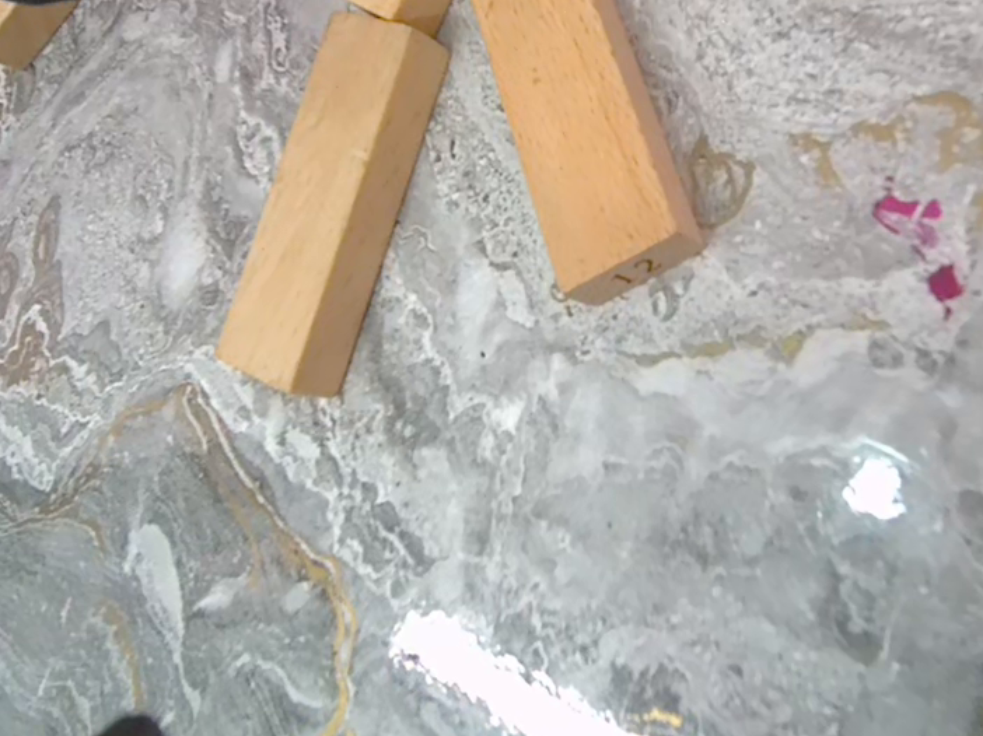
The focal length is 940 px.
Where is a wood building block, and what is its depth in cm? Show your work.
Location: (350, 153)
Endpoints: (272, 386), (393, 23)
Apparent span = √((393 - 272)² + (386 - 23)²) = 383 px
Actual span ≈ 7.5 cm
Distance = focal length · actual span / apparent span = 940 · 7.5 / 383 = 18.4 cm
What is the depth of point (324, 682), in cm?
19.2
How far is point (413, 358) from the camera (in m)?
0.20
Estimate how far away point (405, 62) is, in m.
0.20
